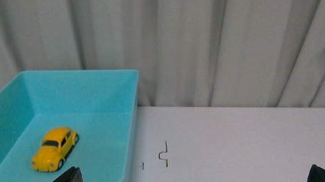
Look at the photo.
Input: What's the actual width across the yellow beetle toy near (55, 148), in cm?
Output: Close to 4.5 centimetres.
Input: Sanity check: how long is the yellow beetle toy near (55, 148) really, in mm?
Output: Roughly 82 millimetres.
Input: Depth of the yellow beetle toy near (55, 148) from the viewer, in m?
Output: Maybe 0.446 metres.
